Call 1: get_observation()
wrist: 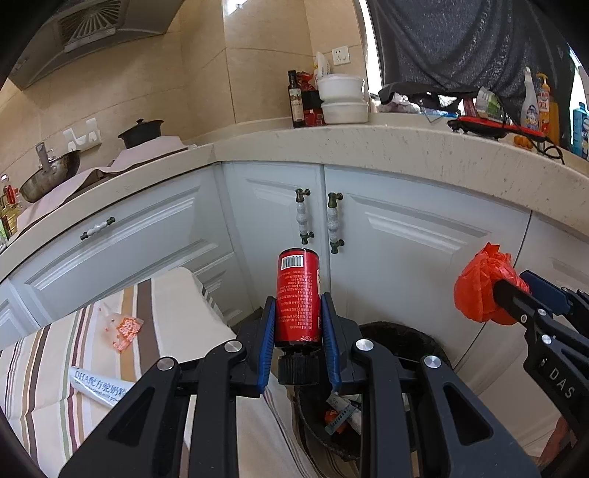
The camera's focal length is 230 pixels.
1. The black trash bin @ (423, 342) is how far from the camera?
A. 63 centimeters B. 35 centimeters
B.
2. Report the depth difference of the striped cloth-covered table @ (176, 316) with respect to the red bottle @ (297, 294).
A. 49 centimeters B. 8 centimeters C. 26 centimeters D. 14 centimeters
D.
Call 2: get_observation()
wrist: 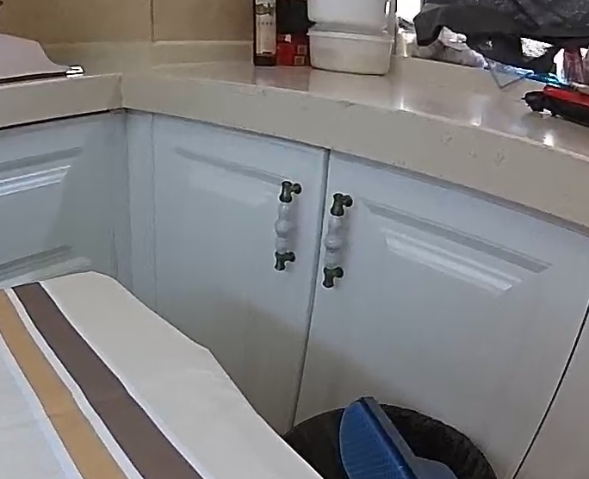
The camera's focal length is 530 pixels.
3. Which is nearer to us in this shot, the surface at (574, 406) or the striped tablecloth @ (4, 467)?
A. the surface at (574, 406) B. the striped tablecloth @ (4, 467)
B.
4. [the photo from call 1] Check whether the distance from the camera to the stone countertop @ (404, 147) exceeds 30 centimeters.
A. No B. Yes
A.
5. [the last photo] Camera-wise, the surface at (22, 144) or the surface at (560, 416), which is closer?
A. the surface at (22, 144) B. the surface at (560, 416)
B.
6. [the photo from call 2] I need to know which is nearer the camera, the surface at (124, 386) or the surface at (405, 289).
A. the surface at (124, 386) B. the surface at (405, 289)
A.
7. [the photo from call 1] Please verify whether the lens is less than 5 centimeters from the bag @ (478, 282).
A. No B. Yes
A.
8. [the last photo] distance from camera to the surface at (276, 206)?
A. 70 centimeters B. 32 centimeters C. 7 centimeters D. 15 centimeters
A.
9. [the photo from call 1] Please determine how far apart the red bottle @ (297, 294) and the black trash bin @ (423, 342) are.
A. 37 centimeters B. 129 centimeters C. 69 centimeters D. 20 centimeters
A.
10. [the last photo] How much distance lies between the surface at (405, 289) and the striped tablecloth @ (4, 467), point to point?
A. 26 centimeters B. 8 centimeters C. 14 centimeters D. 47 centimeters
D.
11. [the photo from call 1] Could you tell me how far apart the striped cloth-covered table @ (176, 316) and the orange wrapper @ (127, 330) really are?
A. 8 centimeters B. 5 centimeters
A.
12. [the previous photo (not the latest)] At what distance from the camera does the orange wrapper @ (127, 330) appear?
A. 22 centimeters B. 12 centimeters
A.
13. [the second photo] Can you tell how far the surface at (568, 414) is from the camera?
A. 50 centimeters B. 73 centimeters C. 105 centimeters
A.
